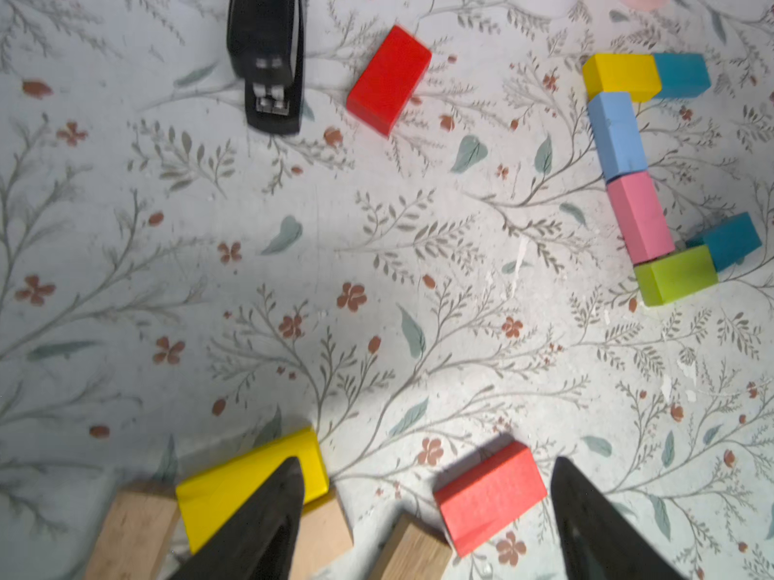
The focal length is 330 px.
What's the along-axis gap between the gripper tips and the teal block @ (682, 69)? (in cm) I'd say 26.1 centimeters.
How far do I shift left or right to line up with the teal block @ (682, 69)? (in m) Roughly 0.218 meters to the right for the teal block @ (682, 69).
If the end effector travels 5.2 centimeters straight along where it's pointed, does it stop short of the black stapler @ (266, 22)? yep
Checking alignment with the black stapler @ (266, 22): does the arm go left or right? Left.
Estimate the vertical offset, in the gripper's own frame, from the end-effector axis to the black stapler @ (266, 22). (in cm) In the gripper's frame, the vertical correction needed to align with the black stapler @ (266, 22) is 12.4 centimeters up.
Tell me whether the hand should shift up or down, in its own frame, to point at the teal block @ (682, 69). To aim directly at the teal block @ (682, 69), the end effector must shift, in its own frame, up.
